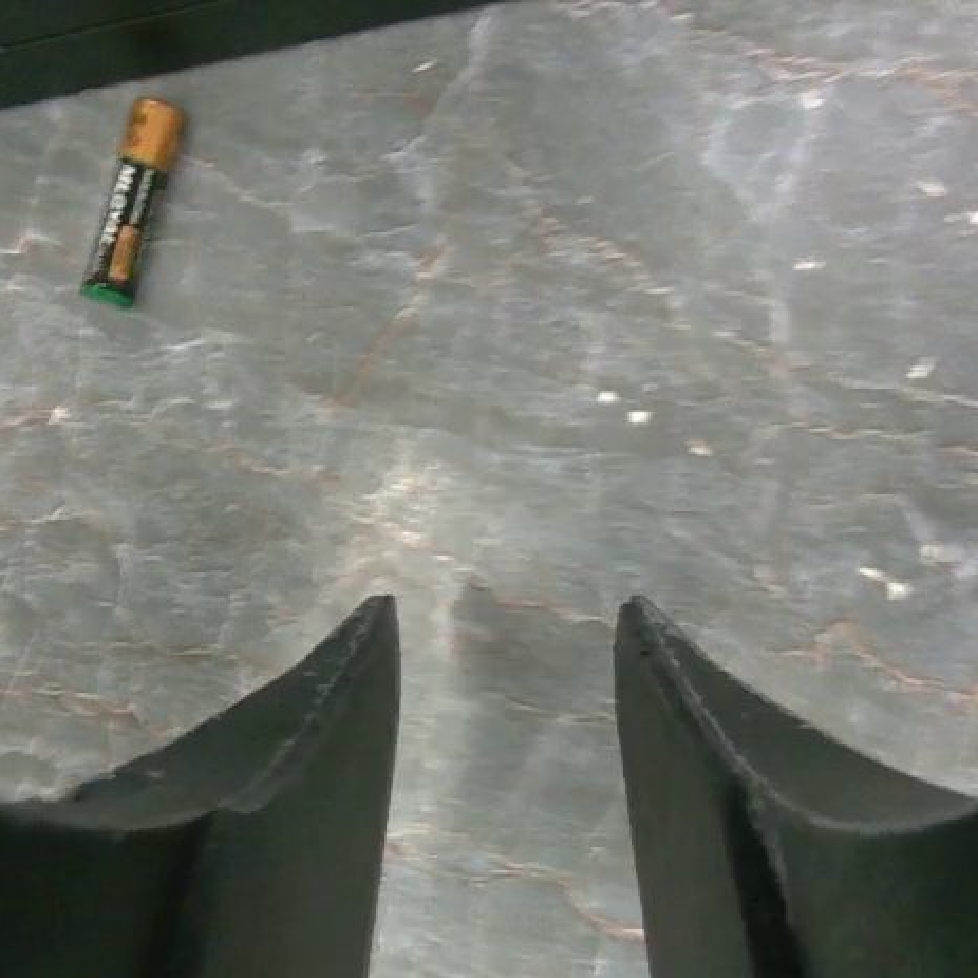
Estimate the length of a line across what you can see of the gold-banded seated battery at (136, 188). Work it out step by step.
Actual size ≈ 4.3 cm
Endpoints: (105, 301), (161, 102)
Apparent size = √((161 − 105)² + (301 − 102)²) = 207 px
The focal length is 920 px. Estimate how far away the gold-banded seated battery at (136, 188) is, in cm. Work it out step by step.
Depth = focal length × actual size / apparent size = 920 × 4.3 / 207 = 19.1 cm
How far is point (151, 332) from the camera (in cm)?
19.1
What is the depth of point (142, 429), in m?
0.191
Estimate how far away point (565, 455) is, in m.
0.184
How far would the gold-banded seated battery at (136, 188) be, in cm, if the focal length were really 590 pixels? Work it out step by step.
Depth = focal length × actual size / apparent size = 590 × 4.3 / 207 = 12.3 cm
